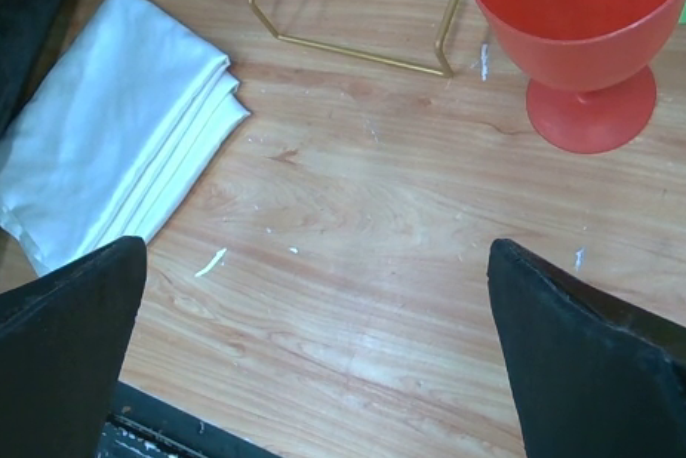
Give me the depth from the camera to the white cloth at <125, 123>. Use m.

~0.487 metres

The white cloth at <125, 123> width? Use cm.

~23.3 centimetres

